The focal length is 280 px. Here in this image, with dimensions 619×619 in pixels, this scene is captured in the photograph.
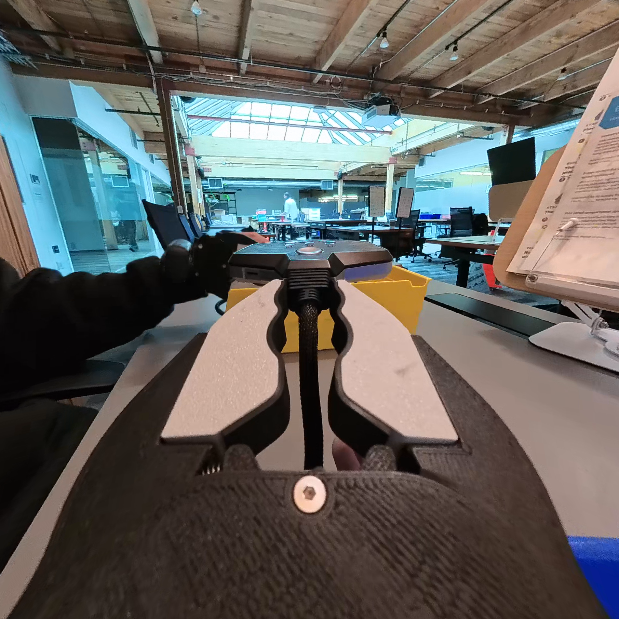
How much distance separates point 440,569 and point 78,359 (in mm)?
495

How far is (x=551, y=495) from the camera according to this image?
0.644 ft

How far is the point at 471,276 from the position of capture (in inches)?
106.33

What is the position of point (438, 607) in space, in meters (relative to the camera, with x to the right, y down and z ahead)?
(0.018, 0.041, 0.039)

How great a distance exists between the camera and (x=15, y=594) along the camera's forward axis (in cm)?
14.9

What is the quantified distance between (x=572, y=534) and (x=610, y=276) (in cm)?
28.8

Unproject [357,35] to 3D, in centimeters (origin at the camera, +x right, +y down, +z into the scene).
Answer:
(69.8, -398.0, 387.1)

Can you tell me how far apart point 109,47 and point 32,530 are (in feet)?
19.49

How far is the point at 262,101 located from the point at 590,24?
4.86 metres

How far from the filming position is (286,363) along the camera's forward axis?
372 millimetres

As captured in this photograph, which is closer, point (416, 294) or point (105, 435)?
point (105, 435)

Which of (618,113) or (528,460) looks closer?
(528,460)

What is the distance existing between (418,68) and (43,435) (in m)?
6.64

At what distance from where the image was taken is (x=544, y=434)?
0.818ft

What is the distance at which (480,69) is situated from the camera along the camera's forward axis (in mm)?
4330

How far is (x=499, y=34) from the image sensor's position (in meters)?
3.92

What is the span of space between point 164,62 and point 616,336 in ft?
19.68

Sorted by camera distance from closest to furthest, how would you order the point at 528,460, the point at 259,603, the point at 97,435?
the point at 259,603 → the point at 528,460 → the point at 97,435

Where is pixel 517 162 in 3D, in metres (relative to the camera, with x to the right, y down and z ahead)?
(1.221, -0.870, 1.592)

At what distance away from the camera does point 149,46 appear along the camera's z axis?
3435 mm

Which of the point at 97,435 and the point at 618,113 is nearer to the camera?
the point at 97,435

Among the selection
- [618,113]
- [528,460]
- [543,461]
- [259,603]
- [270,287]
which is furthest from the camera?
[618,113]

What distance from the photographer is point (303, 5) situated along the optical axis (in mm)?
3315
